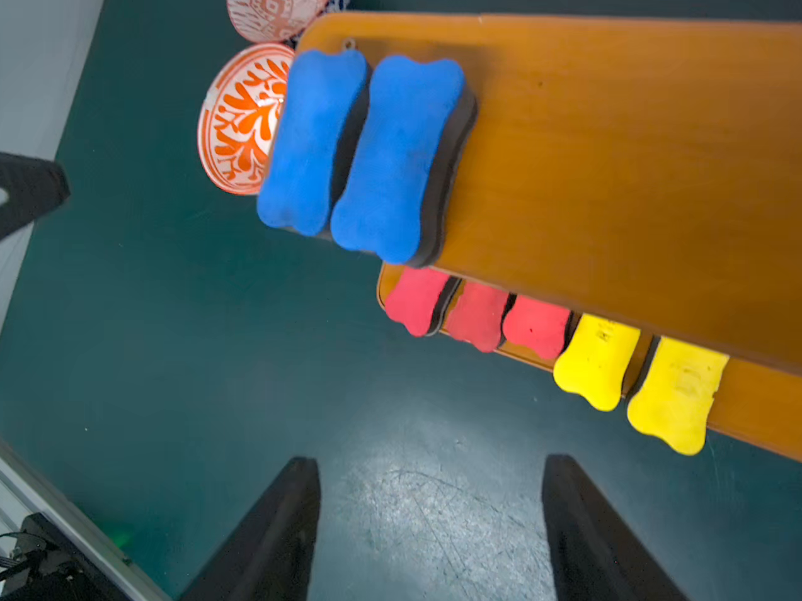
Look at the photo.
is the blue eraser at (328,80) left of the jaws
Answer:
yep
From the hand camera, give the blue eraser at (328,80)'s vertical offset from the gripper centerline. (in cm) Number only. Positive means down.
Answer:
-6.8
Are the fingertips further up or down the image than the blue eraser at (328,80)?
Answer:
down
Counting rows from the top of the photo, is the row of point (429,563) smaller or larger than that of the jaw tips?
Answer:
larger
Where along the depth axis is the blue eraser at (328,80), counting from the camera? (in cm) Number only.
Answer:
17.2
